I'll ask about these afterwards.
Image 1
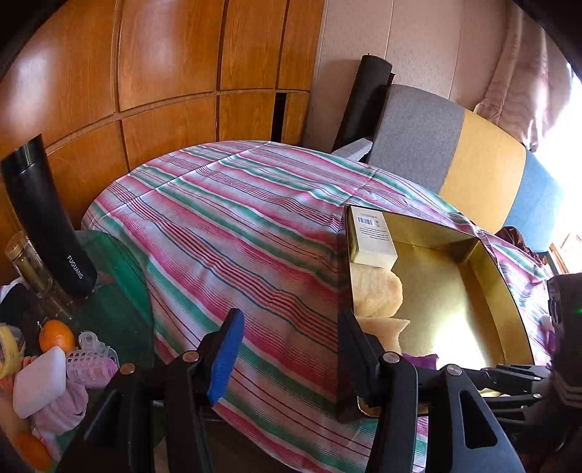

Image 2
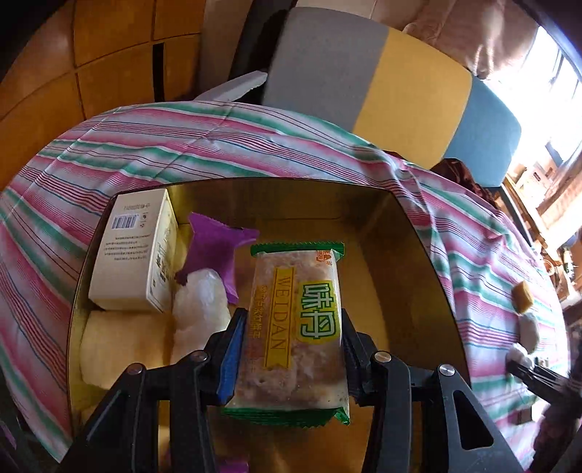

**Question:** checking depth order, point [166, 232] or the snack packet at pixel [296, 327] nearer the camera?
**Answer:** snack packet at pixel [296, 327]

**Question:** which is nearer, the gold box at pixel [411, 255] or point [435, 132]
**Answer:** gold box at pixel [411, 255]

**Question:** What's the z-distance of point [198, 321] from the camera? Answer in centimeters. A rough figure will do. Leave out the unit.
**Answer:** 12

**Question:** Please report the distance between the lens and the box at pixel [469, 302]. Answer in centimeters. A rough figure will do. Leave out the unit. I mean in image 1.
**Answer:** 26

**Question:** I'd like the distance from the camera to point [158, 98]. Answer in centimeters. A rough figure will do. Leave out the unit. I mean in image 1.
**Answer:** 45

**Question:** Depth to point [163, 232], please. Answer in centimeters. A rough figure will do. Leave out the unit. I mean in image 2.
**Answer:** 15

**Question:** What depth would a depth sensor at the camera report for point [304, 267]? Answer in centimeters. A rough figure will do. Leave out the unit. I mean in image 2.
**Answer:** 12

